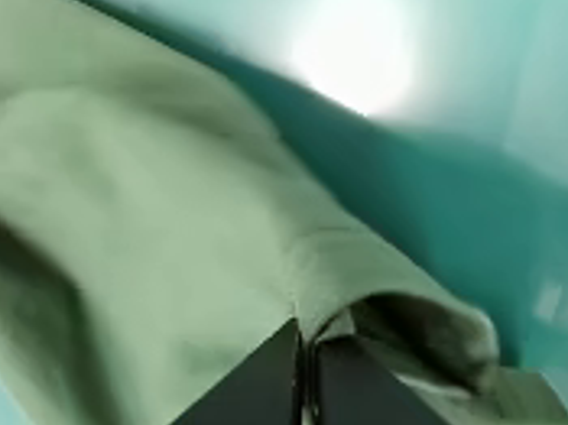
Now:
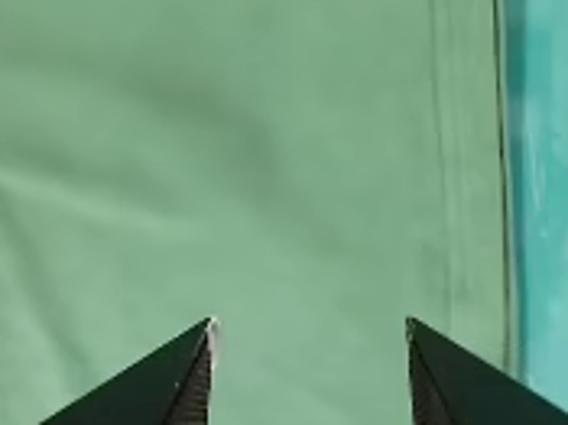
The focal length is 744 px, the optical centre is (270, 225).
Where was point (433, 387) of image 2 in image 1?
on the gripper
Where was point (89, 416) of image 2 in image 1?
on the gripper
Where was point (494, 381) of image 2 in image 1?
on the gripper
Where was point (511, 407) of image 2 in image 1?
on the gripper
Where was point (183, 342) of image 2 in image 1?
on the gripper
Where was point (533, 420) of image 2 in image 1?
on the gripper
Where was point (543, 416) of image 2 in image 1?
on the gripper
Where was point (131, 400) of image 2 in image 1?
on the gripper
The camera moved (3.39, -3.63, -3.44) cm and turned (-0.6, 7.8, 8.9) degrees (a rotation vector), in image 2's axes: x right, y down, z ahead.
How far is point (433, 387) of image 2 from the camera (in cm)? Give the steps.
In image 1: it moves with the camera, so can't triangulate
Depth ~ 13.7 cm
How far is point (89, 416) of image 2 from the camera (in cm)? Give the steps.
In image 1: it moves with the camera, so can't triangulate
Depth ~ 11.8 cm
